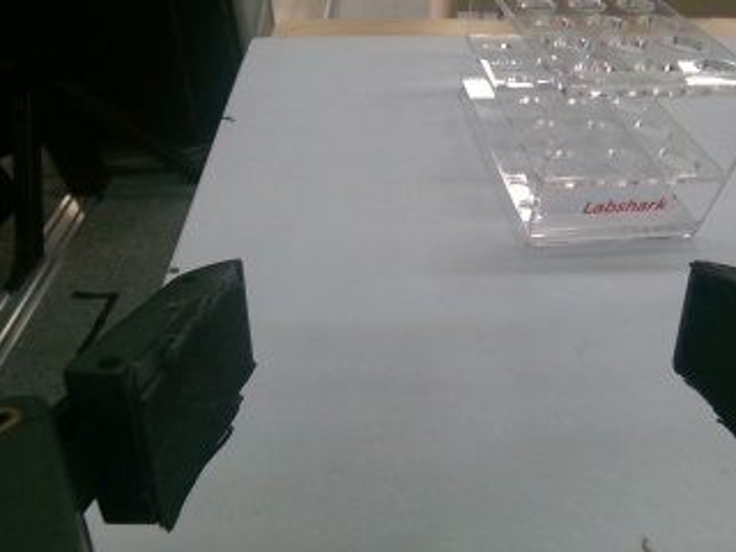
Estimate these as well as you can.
Prompt: As seen in the photo, which lies farther from the camera: the point at x=684, y=507 or the point at x=424, y=217?
a) the point at x=424, y=217
b) the point at x=684, y=507
Response: a

Prompt: Between the point at x=192, y=175 and the point at x=684, y=507, how far is it?
a) 285.7 centimetres
b) 141.7 centimetres
Response: b

Prompt: Has the point at x=44, y=203 got more than 280 centimetres of space between it and the camera?
a) Yes
b) No
Response: b

Prompt: Estimate depth: the point at x=323, y=189.
a) 45.5 centimetres
b) 24.3 centimetres
c) 13.0 centimetres
d) 85.4 centimetres
Response: b

Prompt: Estimate the camera's range to the point at x=727, y=261.
a) 20.1 centimetres
b) 13.6 centimetres
Response: a

Prompt: Distance from the point at x=44, y=203 to the point at x=727, y=261?
a) 649.8 centimetres
b) 309.4 centimetres
c) 1364.5 centimetres
d) 147.3 centimetres
Response: d

Prompt: Give an estimate of the distance between the point at x=323, y=189 and the point at x=129, y=136.
a) 121.7 centimetres
b) 583.7 centimetres
c) 55.6 centimetres
d) 266.5 centimetres
Response: a

